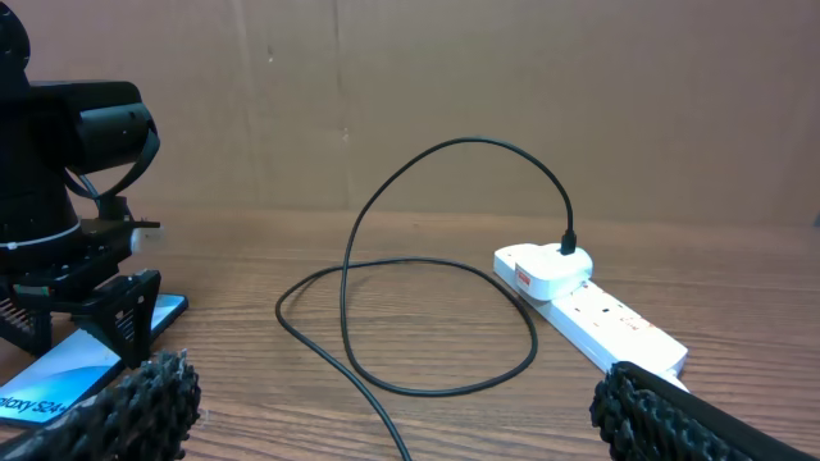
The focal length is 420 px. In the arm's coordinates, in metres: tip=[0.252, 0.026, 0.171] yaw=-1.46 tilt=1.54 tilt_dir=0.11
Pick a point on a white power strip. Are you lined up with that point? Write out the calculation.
White power strip: at (610, 333)
Going straight down, the gripper lands: below the image
Offset right in the image ≈ 0.165 m
Offset up in the image ≈ 0.198 m
Image right, in the arm's axes = (cos(yaw), sin(yaw)) = (cos(-1.46), sin(-1.46)) = (0.111, -0.994)
Image up, in the arm's axes = (-sin(yaw), cos(yaw)) = (0.994, 0.111)
Move = offset right · image right + offset up · image up = 0.165 · (0.111, -0.994) + 0.198 · (0.994, 0.111) = (0.215, -0.142) m
Target = tip + move = (0.252, 0.026) + (0.215, -0.142) = (0.467, -0.116) m
Length of the move = √(0.215² + (-0.142)²) = 0.258 m
Lined up (within 0.02 m)? 0.258 ≥ 0.02, so no
